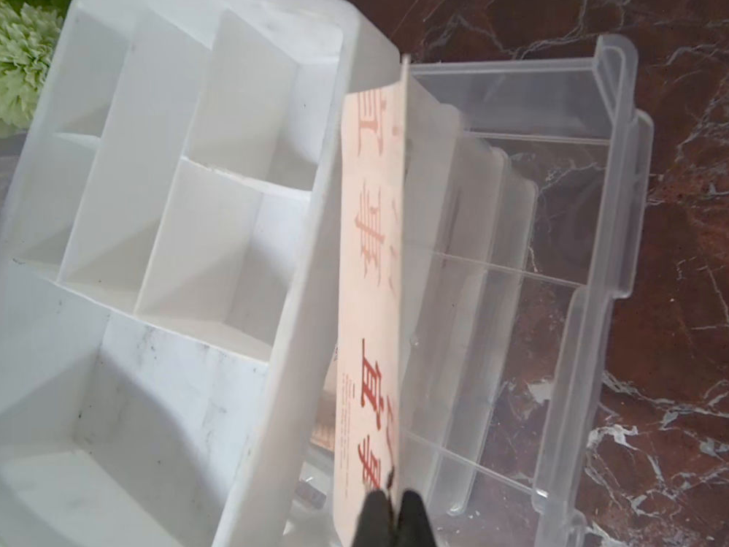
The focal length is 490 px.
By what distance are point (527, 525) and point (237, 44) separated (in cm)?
32.6

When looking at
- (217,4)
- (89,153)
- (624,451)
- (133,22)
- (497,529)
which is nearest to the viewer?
(217,4)

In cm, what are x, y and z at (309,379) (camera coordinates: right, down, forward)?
(-2.1, 3.7, 19.5)

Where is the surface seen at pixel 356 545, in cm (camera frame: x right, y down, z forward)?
(-0.1, 4.0, 8.2)

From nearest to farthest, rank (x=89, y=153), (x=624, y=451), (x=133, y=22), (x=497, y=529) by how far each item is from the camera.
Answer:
(x=133, y=22) < (x=89, y=153) < (x=624, y=451) < (x=497, y=529)

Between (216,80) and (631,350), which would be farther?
(631,350)

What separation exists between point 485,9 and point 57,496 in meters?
0.43

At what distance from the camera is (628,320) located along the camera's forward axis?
1.042ft

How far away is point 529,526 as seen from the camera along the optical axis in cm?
33.9

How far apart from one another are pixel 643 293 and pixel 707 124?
11.1 cm

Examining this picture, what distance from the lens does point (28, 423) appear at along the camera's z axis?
0.917 feet

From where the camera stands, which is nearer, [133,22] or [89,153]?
[133,22]

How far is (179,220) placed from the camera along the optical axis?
0.670 feet

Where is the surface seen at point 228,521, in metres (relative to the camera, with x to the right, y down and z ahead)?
(-0.048, 0.082, 0.186)

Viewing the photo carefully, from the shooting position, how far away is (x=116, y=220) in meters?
0.23

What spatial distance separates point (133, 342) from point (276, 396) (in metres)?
0.13

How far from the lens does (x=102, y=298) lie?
216 mm

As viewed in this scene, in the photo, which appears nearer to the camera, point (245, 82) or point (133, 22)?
point (245, 82)

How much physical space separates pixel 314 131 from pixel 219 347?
9.4cm

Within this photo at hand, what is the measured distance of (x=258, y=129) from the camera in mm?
219

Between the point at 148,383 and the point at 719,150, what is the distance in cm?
36.0

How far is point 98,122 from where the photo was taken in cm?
26.7

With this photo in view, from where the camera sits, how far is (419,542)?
81 mm
